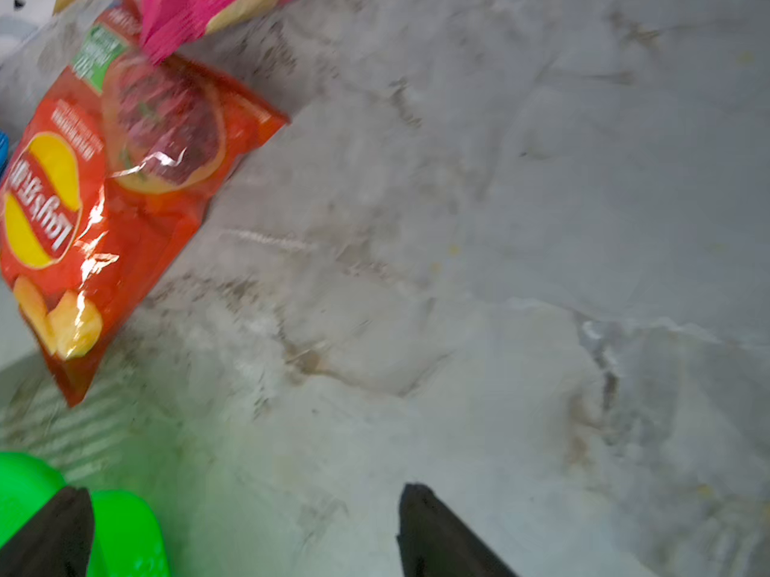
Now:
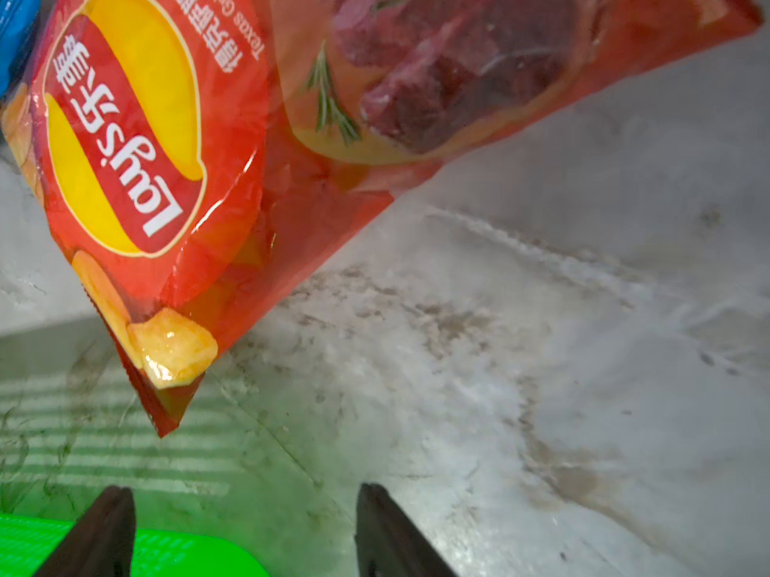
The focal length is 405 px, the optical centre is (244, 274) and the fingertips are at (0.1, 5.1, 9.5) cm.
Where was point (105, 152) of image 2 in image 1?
[34, 211]
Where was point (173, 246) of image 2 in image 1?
[68, 249]
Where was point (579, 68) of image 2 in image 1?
[226, 141]
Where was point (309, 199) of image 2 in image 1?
[135, 215]
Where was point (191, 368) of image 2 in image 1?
[85, 338]
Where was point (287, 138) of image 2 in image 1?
[115, 182]
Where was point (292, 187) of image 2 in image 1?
[123, 209]
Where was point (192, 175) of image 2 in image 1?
[75, 207]
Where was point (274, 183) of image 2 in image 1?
[113, 206]
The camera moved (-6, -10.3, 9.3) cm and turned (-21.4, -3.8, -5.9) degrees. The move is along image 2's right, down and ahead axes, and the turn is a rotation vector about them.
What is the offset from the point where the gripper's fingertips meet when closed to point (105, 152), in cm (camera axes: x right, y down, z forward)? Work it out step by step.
Same point in image 1: (34, 211)
Lens distortion: small
Without the rotation = (34, 211) rotated by (21.4, 3.8, 5.9) degrees = (55, 19)
Disparity in y = 19 - 152 = -133 px
Pixels from centre = 19 - 274 = -255 px
Depth = (focal length · move down - pixels from centre · move ahead) / disparity = (405 · (-10.3) - (-255) · 9.3) / (-133) = (-4171.5 - (-2371.5)) / (-133) = -1800 / (-133) = 13.5 cm
Right of the camera ≈ -4.7 cm
Down from the camera ≈ -3.8 cm
Offset = (right, down, depth) - fingertips = (-4.7, -3.8, 13.5) - (0.1, 5.1, 9.5) = (-4.8, -8.9, 4.0) cm
Between the fingers? no
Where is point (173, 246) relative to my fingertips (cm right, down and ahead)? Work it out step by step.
Same point in image 1: (68, 249)
Lens distortion: small
Without the rotation = (68, 249) rotated by (21.4, 3.8, 5.9) degrees = (94, 70)
Disparity in y = 70 - 246 = -176 px
Pixels from centre = 70 - 274 = -204 px
Depth = (focal length · move down - pixels from centre · move ahead) / disparity = (405 · (-10.3) - (-204) · 9.3) / (-176) = (-4171.5 - (-1897.2)) / (-176) = -2274.3 / (-176) = 12.9 cm
Right of the camera = (x - centre x) · depth / focal length = (173 - 244) · 12.9 / 405 = -2.3 cm
Down from the camera = (y - centre y) · depth / focal length = (246 - 274) · 12.9 / 405 = -0.9 cm
Offset = (right, down, depth) - fingertips = (-2.3, -0.9, 12.9) - (0.1, 5.1, 9.5) = (-2.4, -6.0, 3.4) cm
Between the fingers? no
